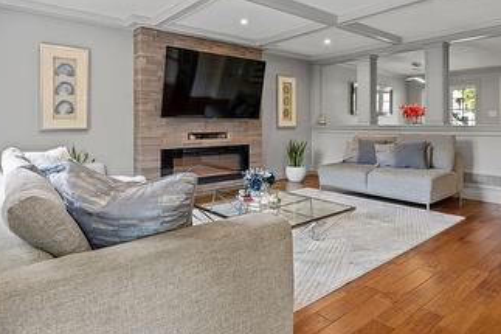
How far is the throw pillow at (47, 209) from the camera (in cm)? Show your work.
Opposite edges: (12, 169), (66, 255)
Actual size ≈ 32.2 cm
Size in the image = √((66 − 12)² + (255 − 169)²) = 102 px
Focal length ≈ 350 px
Depth = focal length × actual size ÷ size in the image = 350 × 32.2 ÷ 102 = 110.5 cm
